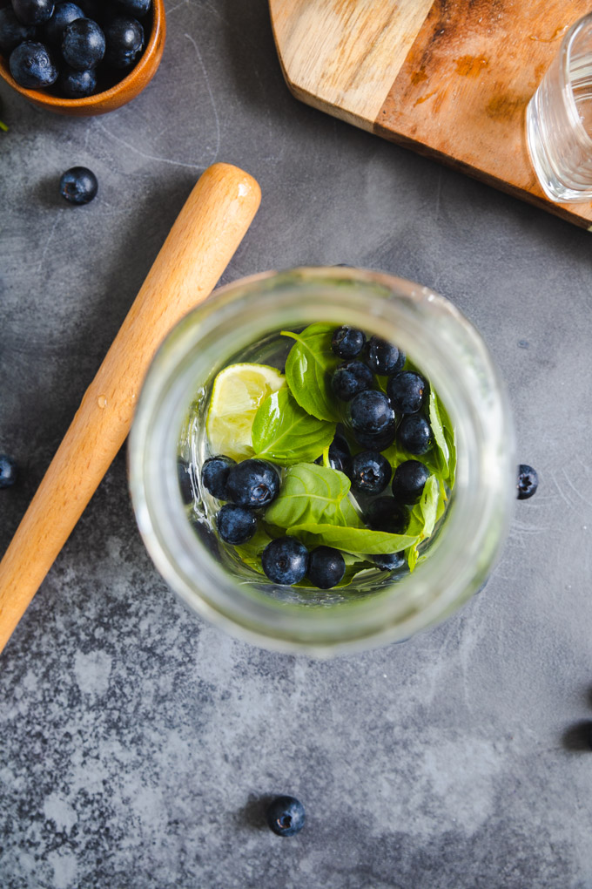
1. Give me the width of the glass rim at pixel [214, 571], please. Give it in inches.
Approx. 3.8 inches
2. What's the actual width across the blueberry at pixel [252, 484]? Give it in inches.
Approx. 0.6 inches
3. Please report the distance between the lens and the blueberry at pixel [252, 484]. Give it in inches.
Approx. 9.8 inches
